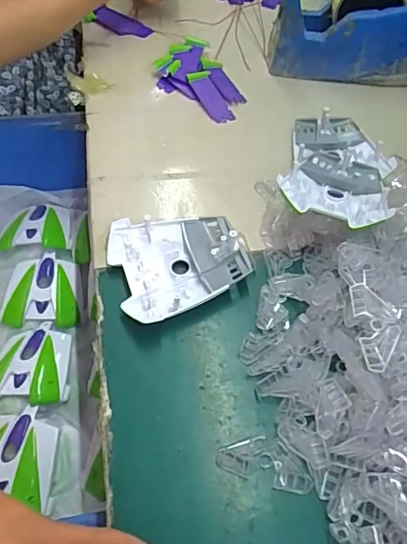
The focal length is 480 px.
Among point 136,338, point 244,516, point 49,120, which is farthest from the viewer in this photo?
point 49,120

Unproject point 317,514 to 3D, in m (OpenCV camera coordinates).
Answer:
(0.075, 0.159, 0.326)

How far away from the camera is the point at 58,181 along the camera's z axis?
68.6cm

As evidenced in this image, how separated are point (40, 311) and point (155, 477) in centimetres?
32.4

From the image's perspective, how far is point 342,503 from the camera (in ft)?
1.062

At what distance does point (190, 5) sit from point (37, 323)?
1.624 ft

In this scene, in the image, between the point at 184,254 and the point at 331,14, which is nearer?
the point at 184,254

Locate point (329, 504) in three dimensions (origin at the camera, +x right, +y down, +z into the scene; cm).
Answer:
(8.4, 15.3, 32.7)

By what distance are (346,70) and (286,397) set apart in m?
0.414

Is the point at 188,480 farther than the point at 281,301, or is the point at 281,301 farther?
the point at 281,301

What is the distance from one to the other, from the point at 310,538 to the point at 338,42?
503mm

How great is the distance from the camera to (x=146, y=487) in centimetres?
33.8

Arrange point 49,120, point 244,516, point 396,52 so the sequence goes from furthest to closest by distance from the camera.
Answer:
point 49,120 → point 396,52 → point 244,516

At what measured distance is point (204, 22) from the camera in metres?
0.643

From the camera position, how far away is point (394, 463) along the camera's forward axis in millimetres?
298

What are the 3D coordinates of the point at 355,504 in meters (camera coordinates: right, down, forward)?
(0.099, 0.151, 0.321)

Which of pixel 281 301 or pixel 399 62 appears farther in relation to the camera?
pixel 399 62

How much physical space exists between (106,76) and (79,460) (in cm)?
43.2

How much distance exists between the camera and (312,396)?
35.3 centimetres

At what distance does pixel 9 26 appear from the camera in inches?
18.82

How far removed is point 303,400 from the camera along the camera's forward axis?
0.354m

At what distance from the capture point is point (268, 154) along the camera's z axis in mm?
505

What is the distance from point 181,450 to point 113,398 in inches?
2.46
